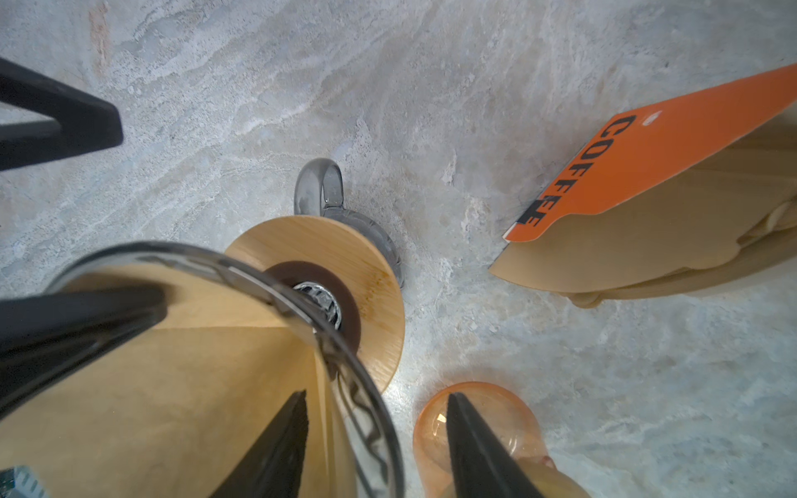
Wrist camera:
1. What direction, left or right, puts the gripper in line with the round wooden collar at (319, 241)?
left
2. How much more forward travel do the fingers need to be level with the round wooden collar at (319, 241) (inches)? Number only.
2.2
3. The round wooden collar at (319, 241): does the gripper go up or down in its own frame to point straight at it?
up
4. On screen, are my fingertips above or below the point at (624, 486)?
above
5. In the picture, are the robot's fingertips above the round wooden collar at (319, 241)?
no
